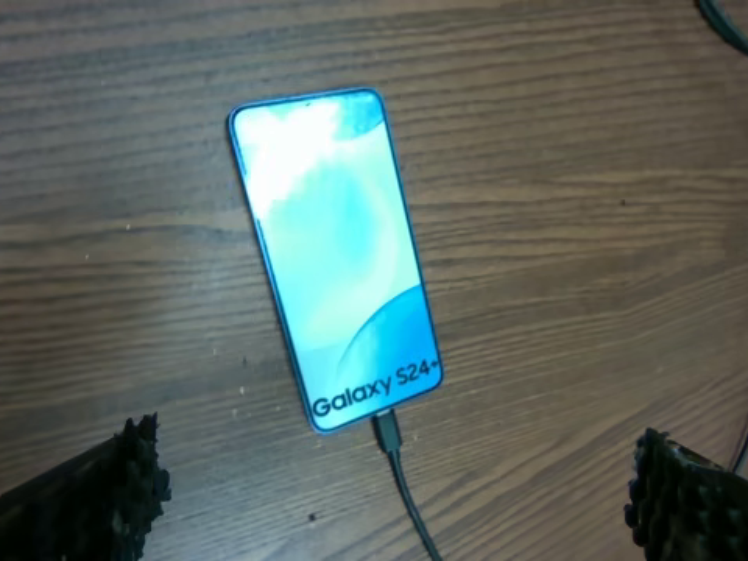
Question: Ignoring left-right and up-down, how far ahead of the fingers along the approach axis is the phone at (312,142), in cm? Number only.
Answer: 17.1

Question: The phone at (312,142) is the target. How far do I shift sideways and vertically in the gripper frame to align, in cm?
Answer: 4.1 to the left, 2.6 up

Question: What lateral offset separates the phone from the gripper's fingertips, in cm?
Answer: 4.1 to the left

